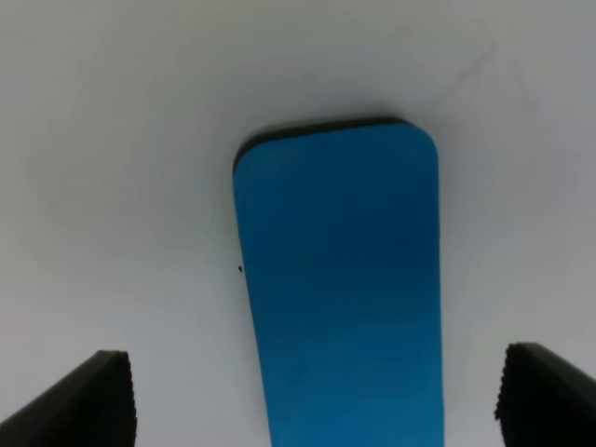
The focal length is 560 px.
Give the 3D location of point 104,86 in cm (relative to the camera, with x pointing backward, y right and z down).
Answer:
(-13.9, -4.8, -3.4)

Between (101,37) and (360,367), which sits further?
(360,367)

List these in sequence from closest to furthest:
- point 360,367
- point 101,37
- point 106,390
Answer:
point 106,390 < point 101,37 < point 360,367

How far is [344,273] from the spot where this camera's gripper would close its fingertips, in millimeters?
32

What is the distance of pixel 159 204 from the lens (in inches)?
5.98

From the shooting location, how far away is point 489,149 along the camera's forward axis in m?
0.158

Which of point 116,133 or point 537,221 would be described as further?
point 537,221

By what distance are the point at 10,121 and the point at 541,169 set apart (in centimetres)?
14.1

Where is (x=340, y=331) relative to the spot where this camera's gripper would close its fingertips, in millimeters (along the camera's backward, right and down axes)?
(-32, 7, -1)

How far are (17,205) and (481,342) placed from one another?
0.143 m

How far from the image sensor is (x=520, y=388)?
11.4 cm

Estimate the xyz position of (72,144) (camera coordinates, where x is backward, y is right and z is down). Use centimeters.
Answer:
(-14.3, -5.8, -2.1)

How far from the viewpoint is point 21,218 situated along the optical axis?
0.149m

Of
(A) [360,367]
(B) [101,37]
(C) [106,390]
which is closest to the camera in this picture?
(C) [106,390]

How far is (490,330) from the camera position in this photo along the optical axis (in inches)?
7.14

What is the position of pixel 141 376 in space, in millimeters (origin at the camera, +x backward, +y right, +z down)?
(-171, -49, 45)

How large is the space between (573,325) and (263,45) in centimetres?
13.1

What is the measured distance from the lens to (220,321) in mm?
167

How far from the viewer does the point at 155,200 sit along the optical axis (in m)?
0.152

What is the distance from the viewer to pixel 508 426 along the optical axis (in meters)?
0.120

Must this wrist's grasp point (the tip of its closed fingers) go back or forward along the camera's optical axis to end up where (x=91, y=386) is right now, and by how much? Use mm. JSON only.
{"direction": "back", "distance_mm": 23}

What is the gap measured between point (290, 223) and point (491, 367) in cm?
9.2

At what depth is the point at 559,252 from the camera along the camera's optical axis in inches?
6.82

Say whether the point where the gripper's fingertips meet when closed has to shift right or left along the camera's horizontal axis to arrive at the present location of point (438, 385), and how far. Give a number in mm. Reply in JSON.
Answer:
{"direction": "right", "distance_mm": 36}

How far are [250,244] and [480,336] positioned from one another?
0.280ft

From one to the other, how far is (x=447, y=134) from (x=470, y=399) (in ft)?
0.302
